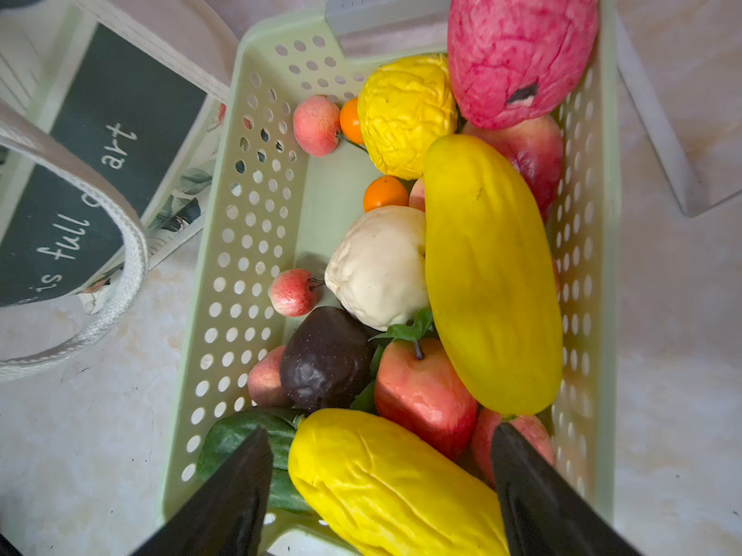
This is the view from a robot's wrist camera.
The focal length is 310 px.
### Moving at the same steady speed straight from the camera, which could the gripper reach last, the bag handle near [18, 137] or the small glossy pink-red round fruit near [293, 292]?
The small glossy pink-red round fruit.

### A tray lid slides in from the camera's right side. Which is hidden last: the bag handle or the small glossy pink-red round fruit near [293, 292]?
The bag handle.

### If the image were mirrored left-to-right, which side would the small glossy pink-red round fruit near [293, 292] be on relative to the long yellow fruit near [488, 263], left or right?
Right.

### Would it be a mistake to describe the long yellow fruit near [488, 263] as being to the right of the bag handle in this photo?
No.

### If the camera may only move in a straight line, which of the long yellow fruit near [488, 263] or the small glossy pink-red round fruit near [293, 292] is the shorter trip to bump?
The long yellow fruit.

### If the photo is revealed on screen with an upward wipe, which of the long yellow fruit near [488, 263] or the bag handle shows up first?
The long yellow fruit.

